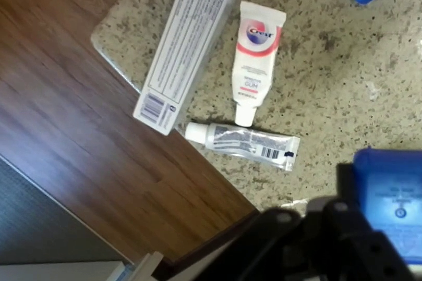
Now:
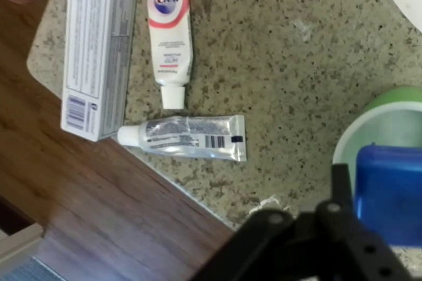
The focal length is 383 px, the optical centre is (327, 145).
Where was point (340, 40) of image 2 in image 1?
[399, 107]
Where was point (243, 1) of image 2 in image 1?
[328, 53]
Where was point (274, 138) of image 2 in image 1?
[320, 161]
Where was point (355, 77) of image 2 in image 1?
[402, 136]
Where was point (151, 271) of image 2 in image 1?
[92, 156]
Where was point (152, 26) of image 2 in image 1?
[239, 50]
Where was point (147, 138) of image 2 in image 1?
[214, 141]
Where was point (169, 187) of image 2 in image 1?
[123, 80]
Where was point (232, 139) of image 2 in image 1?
[285, 154]
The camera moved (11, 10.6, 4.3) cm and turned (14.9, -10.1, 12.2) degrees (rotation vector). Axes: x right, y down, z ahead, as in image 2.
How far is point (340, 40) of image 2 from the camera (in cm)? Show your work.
Match in image 1: (399, 107)
Lens distortion: small
With the camera's turn undone = (399, 107) rotated by (-14.9, 10.1, -12.2) degrees = (473, 185)
Disparity in y = 185 − 40 = 145 px
Pixels from centre = 185 − 145 = 40 px
Depth = (focal length × move down − pixels from centre × move ahead) / disparity = (383 × 10.6 − 40 × 4.3) / 145 = (4059.8 − 172) / 145 = 3887.8 / 145 = 26.8 cm
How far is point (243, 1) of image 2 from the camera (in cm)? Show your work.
Match in image 1: (328, 53)
Lens distortion: small
With the camera's turn undone = (328, 53) rotated by (-14.9, 10.1, -12.2) degrees = (386, 148)
Disparity in y = 148 − 1 = 147 px
Pixels from centre = 148 − 145 = 3 px
Depth = (focal length × move down − pixels from centre × move ahead) / disparity = (383 × 10.6 − 3 × 4.3) / 147 = (4059.8 − 12.9) / 147 = 4046.9 / 147 = 27.5 cm
